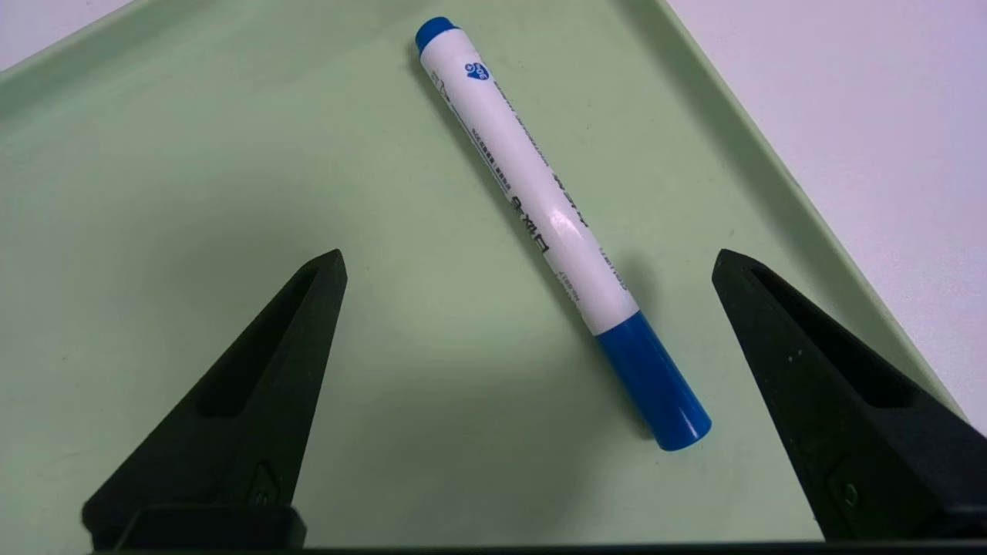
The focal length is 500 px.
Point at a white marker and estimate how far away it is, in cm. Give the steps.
Location: (540, 208)
Edge pixels: (538, 246), (582, 218)
Apparent span = sqrt((582 - 538)**2 + (246 - 218)**2) = 52 px
Real span ~ 1.5 cm
Depth = focal length * real span / apparent span = 500 * 1.5 / 52 = 14.4 cm
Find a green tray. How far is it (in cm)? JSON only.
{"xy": [155, 155], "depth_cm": 16.2}
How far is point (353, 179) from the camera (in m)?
0.160
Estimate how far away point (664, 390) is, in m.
0.137
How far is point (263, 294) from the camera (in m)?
0.156
